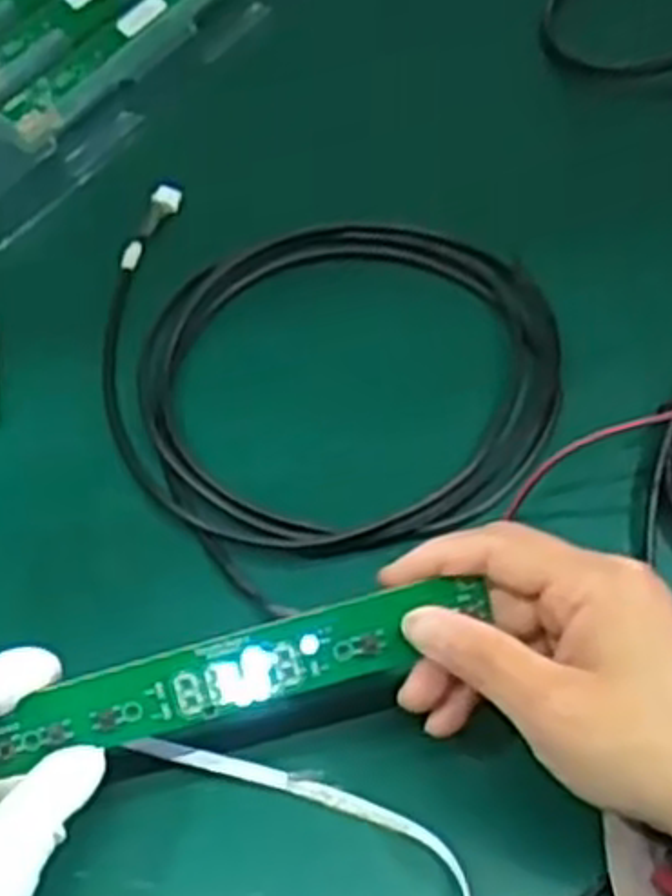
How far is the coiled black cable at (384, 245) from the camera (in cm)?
52.0
